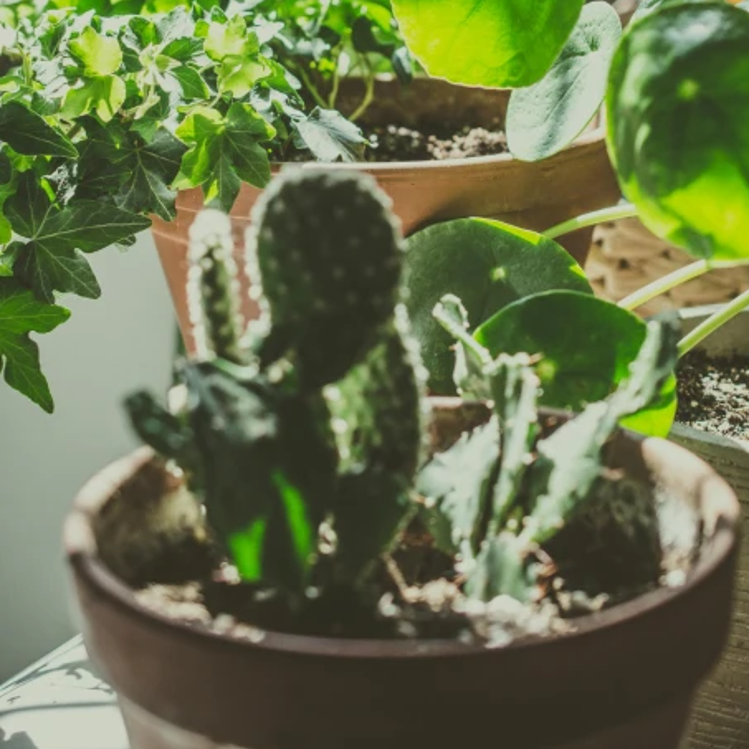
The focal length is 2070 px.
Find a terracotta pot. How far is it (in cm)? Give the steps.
Location: (409, 685)
Edge pixels: (101, 665), (716, 655)
Size in pixels = sqrt((716 - 101)**2 + (665 - 655)**2) = 615 px
Physical size ~ 11.6 cm
Depth = focal length * physical size / size in pixels = 2070 * 11.6 / 615 = 39.0 cm
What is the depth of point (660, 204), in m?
0.459
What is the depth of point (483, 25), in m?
0.544
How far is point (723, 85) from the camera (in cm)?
45.8
